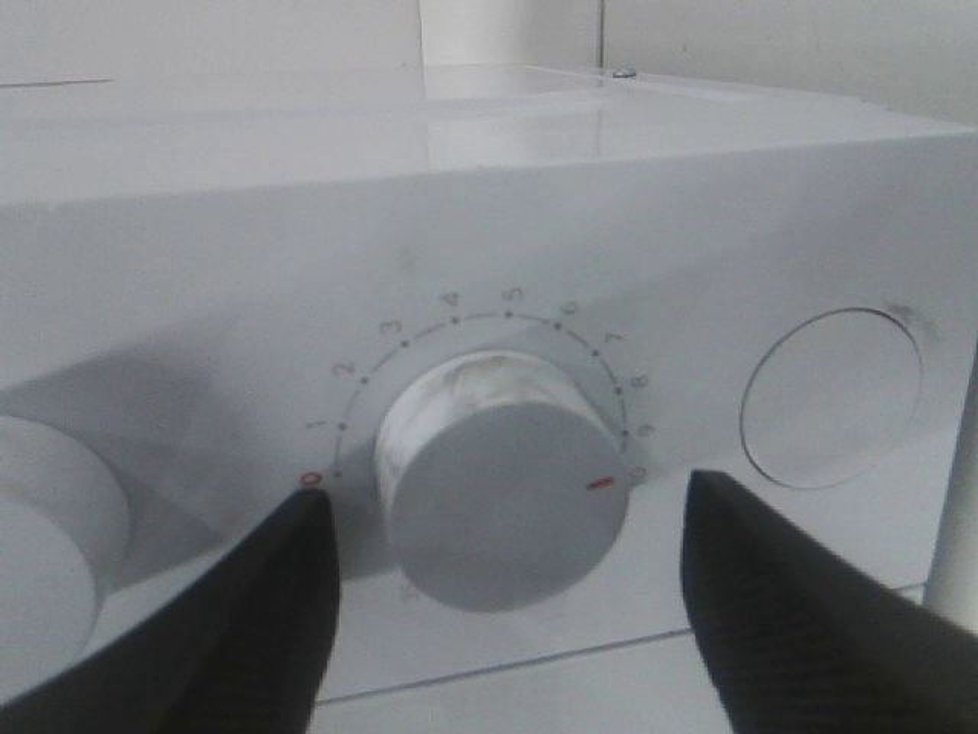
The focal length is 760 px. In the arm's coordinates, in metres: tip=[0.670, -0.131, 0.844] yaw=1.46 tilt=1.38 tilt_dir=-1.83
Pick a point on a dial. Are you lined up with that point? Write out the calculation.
Dial: pixel (497, 488)
Spot straight below the gripper: (491, 537)
Offset right in the picture ≈ 0.008 m
Offset up in the picture ≈ 0.012 m
Picture right, in the arm's axes = (cos(yaw), sin(yaw)) = (cos(1.46), sin(1.46)) = (0.111, 0.994)
Picture up, in the arm's axes = (-sin(yaw), cos(yaw)) = (-0.994, 0.111)
Move = offset right * picture right + offset up * picture up = 0.008 * (0.111, 0.994) + 0.012 * (-0.994, 0.111) = (-0.011, 0.009) m
Target = tip + move = (0.670, -0.131) + (-0.011, 0.009) = (0.659, -0.122) m
Distance to move = sqrt((-0.011)^2 + 0.009^2) = 0.014 m
Lined up (within 0.02 m)? 0.014 < 0.02, so yes
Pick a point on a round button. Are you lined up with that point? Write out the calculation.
Round button: pixel (833, 398)
Spot straight below the gripper: (491, 537)
Offset right in the picture ≈ -0.005 m (measured in the arm's xy plane; from this camera angle, the point appears right of the landing spot)
Offset up in the picture ≈ 0.018 m
Picture right, in the arm's axes = (cos(yaw), sin(yaw)) = (cos(1.46), sin(1.46)) = (0.111, 0.994)
Picture up, in the arm's axes = (-sin(yaw), cos(yaw)) = (-0.994, 0.111)
Move = offset right * picture right + offset up * picture up = -0.005 * (0.111, 0.994) + 0.018 * (-0.994, 0.111) = (-0.018, -0.003) m
Target = tip + move = (0.670, -0.131) + (-0.018, -0.003) = (0.652, -0.134) m
Distance to move = sqrt((-0.018)^2 + (-0.003)^2) = 0.018 m
Lined up (within 0.02 m)? 0.018 < 0.02, so yes
